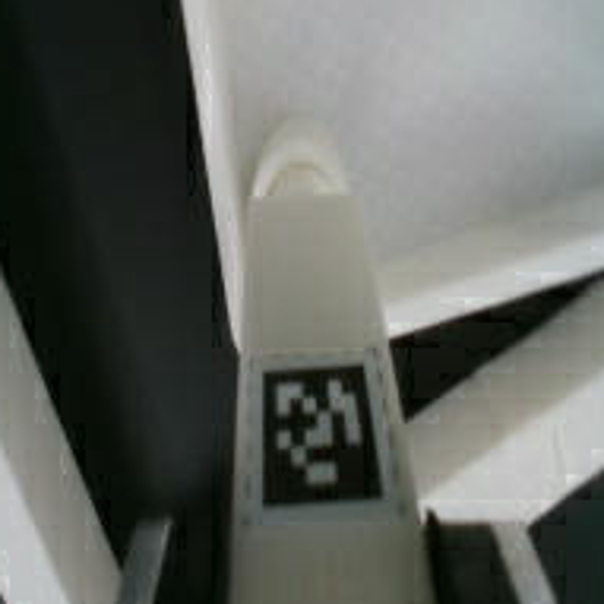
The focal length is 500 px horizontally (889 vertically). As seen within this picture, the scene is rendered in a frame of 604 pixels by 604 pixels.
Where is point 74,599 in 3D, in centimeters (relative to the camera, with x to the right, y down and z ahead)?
(-8.3, 6.1, 18.3)

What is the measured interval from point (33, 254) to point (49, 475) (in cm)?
4.7

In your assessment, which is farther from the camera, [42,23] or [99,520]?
[99,520]

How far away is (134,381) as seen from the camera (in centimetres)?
19.6

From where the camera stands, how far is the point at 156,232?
0.602ft

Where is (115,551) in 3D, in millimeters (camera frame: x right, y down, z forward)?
(-79, 60, 212)

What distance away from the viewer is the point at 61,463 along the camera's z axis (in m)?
0.195

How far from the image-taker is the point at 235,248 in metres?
0.171

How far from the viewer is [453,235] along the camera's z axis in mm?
186

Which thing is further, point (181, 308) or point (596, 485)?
point (596, 485)

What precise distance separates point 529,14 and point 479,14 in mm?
17

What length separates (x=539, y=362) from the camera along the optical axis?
0.186 metres

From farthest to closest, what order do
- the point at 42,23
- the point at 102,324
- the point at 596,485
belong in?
the point at 596,485 > the point at 102,324 > the point at 42,23

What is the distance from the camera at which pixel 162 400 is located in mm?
198

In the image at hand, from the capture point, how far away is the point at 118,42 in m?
0.169

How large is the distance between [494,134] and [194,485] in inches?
5.46

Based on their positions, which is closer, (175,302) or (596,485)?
(175,302)

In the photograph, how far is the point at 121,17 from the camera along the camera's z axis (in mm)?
168

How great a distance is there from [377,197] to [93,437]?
0.408ft

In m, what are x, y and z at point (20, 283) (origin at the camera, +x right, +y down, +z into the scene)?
(-0.105, -0.004, 0.185)

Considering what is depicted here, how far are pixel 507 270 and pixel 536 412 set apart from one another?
0.100ft

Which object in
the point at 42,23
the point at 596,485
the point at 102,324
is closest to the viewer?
the point at 42,23

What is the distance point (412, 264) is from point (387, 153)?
0.085ft
